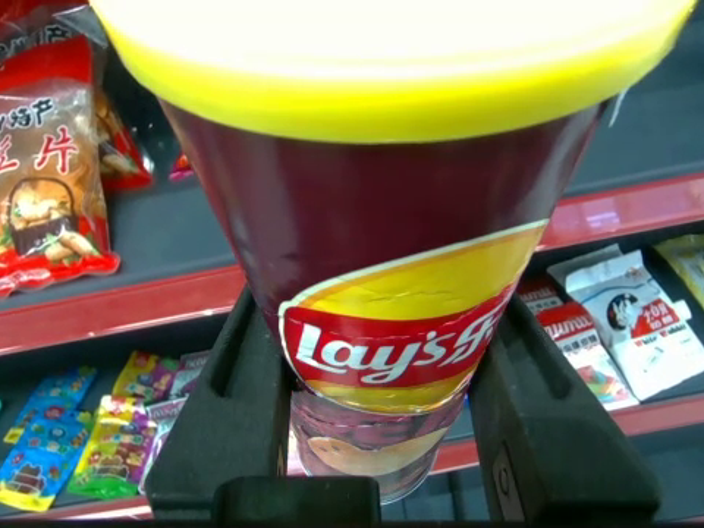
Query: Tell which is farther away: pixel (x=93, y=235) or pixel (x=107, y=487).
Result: pixel (x=107, y=487)
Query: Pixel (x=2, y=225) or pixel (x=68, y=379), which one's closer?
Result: pixel (x=2, y=225)
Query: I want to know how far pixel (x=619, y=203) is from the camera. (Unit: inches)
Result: 14.9in
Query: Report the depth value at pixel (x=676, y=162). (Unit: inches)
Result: 15.3in
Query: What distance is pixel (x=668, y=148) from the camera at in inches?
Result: 16.0in
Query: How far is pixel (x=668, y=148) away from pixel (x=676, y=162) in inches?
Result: 0.9in
